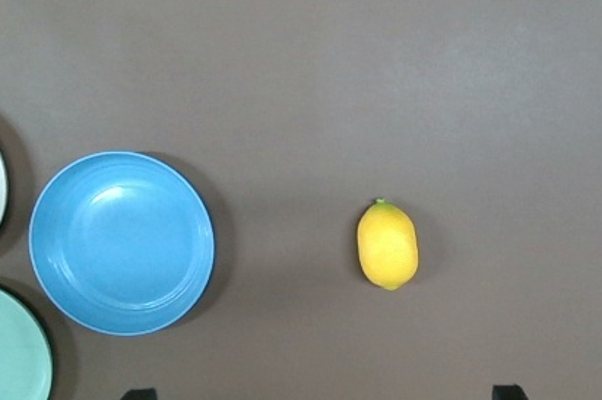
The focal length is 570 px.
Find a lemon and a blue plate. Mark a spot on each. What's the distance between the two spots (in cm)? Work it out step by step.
Lemon: at (387, 251), depth ≈ 54.3 cm
Blue plate: at (122, 237), depth ≈ 60.9 cm
Difference across the image ≈ 28.5 cm
Depth difference = 60.9 − 54.3 = 6.6 cm
Distance = √(difference across the image² + depth difference²) = √(28.5² + 6.6²) = 29.3 cm
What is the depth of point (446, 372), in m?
0.621
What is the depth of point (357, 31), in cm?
59.2
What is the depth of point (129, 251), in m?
0.610
